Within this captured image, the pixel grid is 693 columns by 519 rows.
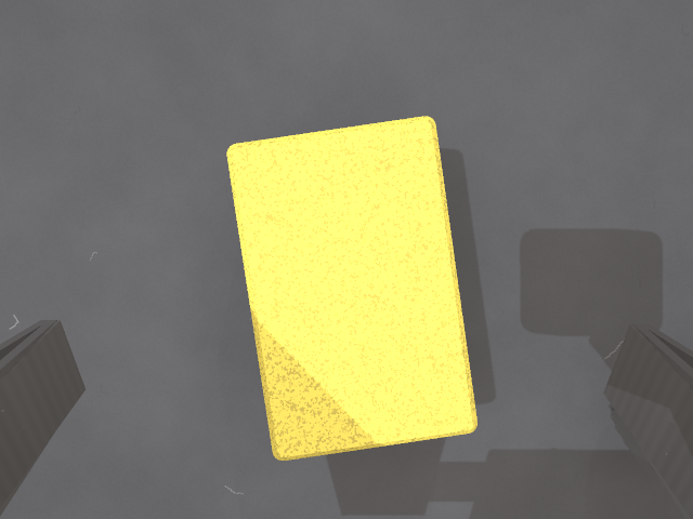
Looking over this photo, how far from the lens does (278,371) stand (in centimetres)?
13.2

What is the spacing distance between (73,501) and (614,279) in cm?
23.0

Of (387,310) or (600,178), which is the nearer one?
(387,310)

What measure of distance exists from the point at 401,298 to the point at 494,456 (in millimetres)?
88

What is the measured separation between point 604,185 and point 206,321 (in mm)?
164

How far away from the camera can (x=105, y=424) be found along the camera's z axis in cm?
17.1

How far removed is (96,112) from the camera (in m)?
0.17

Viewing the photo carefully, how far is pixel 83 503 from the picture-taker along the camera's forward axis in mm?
172

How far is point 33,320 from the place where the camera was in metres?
0.17

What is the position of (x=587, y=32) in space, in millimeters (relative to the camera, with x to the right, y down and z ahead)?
(93, -87, 168)

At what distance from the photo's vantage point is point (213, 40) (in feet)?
0.55

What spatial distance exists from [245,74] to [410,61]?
2.52 inches

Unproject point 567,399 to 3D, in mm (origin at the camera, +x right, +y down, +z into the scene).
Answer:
(87, 55, 172)

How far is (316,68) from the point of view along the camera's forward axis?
0.17 meters

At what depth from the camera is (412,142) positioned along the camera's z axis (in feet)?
0.43

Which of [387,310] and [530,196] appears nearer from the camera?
[387,310]

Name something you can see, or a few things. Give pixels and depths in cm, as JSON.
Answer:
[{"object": "sponge", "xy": [353, 288], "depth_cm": 13.2}]
